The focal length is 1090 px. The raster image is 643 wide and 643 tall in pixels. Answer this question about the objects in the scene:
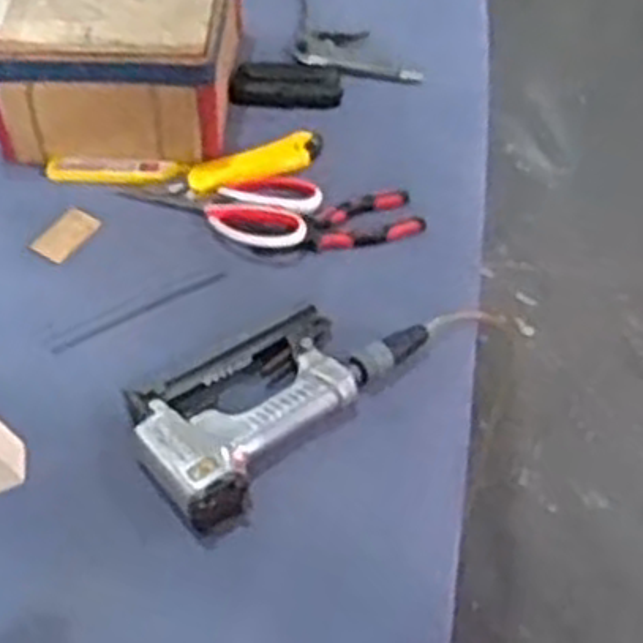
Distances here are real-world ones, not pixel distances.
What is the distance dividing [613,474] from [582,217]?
2.365ft

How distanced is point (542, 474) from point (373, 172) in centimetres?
87.5

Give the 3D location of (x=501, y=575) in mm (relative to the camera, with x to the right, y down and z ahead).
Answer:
(278, 392, 1670)

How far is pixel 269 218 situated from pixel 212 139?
11.4cm

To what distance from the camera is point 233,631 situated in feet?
2.576

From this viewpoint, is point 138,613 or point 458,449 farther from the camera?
point 458,449

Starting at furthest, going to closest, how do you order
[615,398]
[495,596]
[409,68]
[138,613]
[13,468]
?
[615,398]
[495,596]
[409,68]
[138,613]
[13,468]

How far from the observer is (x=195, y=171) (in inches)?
41.20

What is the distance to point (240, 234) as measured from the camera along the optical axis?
0.995 metres

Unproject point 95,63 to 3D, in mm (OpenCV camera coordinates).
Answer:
(-202, -229, 988)

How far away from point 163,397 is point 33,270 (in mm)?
203

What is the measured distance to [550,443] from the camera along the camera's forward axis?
181.6cm

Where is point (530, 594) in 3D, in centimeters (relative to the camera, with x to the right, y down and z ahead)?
(31.9, 41.8, 165.8)

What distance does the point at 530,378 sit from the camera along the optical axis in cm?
188.9

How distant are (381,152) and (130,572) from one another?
501mm

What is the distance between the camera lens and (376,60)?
116.9 centimetres

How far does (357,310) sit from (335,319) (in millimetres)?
28

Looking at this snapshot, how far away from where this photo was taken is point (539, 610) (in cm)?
164.3

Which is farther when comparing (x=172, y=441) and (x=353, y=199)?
(x=353, y=199)

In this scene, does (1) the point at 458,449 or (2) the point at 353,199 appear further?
(2) the point at 353,199

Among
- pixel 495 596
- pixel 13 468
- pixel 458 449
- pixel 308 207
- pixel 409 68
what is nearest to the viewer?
pixel 13 468

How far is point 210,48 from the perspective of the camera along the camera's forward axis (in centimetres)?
98.1

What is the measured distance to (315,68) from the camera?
1.150 m
